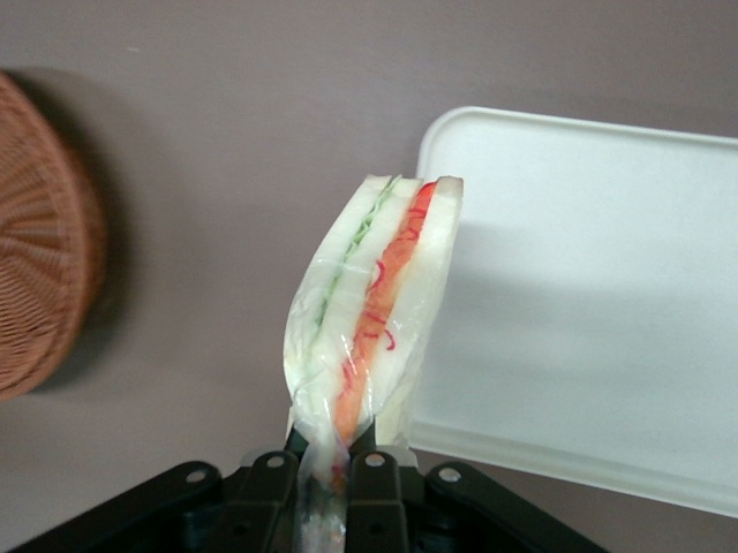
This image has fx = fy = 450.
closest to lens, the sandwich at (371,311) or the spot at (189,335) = The sandwich at (371,311)
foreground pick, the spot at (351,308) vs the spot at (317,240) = The spot at (351,308)
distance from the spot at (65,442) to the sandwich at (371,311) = 43.4 cm
